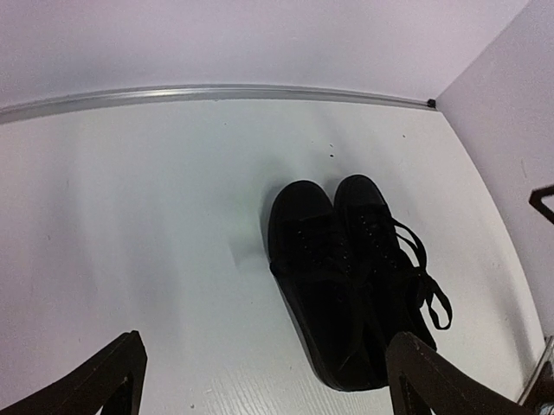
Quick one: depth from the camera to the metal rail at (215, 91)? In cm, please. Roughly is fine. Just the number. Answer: 42
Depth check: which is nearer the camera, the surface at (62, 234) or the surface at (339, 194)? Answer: surface at (62, 234)
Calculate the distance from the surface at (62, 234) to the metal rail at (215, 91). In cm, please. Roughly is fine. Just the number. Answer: 29
